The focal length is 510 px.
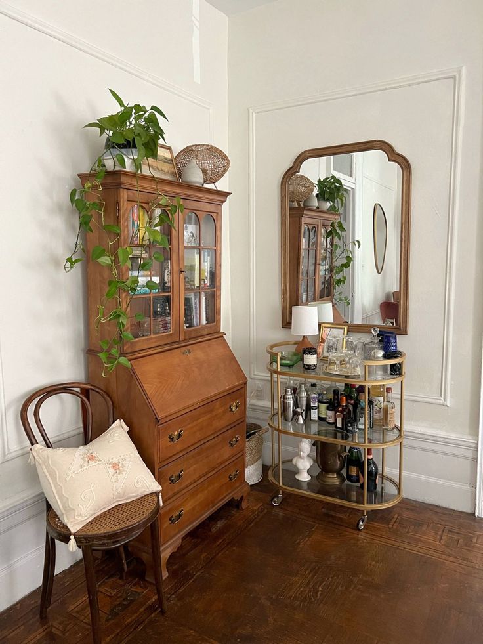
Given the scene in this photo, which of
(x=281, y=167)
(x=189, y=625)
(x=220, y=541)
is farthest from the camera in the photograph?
(x=281, y=167)

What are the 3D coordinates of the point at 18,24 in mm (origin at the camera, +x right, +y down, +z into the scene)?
(-925, -1230, 2102)

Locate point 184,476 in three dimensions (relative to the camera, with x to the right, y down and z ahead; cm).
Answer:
(-28, 75, 248)

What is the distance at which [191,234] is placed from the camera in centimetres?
270

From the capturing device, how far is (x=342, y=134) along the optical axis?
312 cm

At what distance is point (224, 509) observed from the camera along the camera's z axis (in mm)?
3002

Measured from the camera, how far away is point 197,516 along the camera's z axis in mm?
2604

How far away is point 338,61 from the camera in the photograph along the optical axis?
3084mm

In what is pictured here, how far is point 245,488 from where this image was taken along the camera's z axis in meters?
2.99

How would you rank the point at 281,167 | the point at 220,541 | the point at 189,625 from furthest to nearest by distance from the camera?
the point at 281,167 → the point at 220,541 → the point at 189,625

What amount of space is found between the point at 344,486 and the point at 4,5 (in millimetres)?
2916

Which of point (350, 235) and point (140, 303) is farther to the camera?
point (350, 235)

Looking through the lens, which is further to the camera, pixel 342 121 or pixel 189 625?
pixel 342 121

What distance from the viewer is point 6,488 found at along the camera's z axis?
2176mm

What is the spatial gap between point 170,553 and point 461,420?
5.78 ft

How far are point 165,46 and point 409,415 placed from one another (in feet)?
8.55

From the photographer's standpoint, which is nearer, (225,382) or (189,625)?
(189,625)

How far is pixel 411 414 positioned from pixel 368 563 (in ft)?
3.10

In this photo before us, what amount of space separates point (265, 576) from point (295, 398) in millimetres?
1033

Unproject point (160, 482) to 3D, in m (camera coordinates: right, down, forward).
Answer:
(-0.37, 0.73, 2.32)

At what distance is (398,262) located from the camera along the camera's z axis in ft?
9.80

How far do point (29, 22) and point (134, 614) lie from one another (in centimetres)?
252

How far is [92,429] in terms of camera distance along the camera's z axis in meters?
2.48
